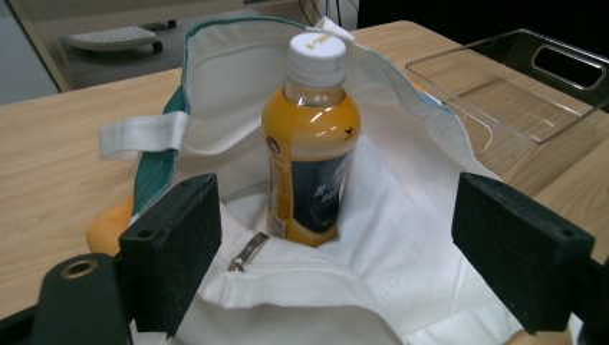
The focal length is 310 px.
Would a robot be mistaken if it reported that the bottle @ [309, 112] appears left of the white strap @ [144, 132] in the camera image?
A: yes B: no
A
If the bottle @ [309, 112] were pushed straight toward the white strap @ [144, 132], which way would it move from the camera's view, left or right?
A: right B: left
B
